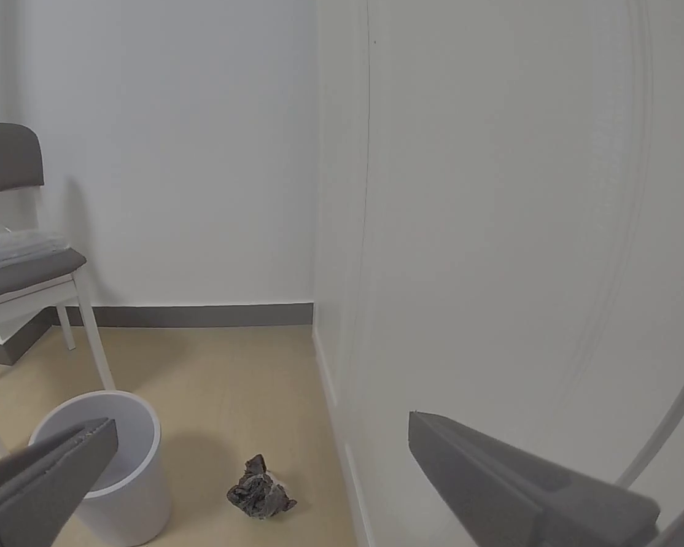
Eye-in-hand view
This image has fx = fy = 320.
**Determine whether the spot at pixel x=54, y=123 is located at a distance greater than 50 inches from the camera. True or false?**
false

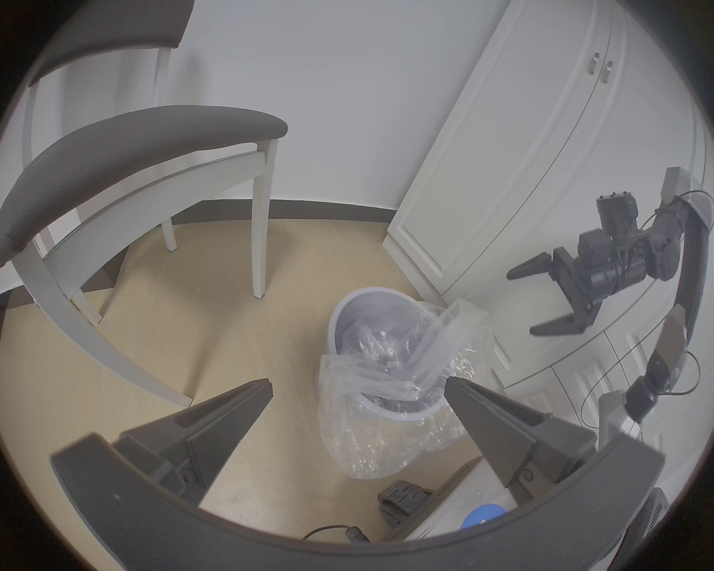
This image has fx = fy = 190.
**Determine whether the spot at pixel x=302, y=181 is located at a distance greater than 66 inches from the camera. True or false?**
false

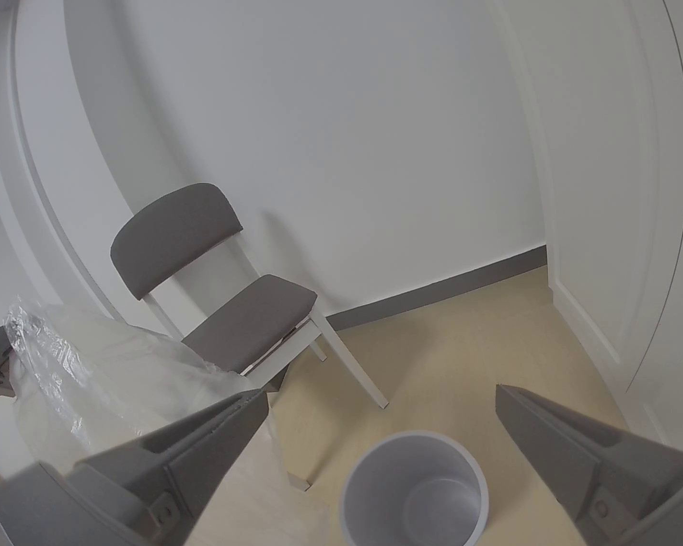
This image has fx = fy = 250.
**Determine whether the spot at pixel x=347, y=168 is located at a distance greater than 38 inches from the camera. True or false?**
false

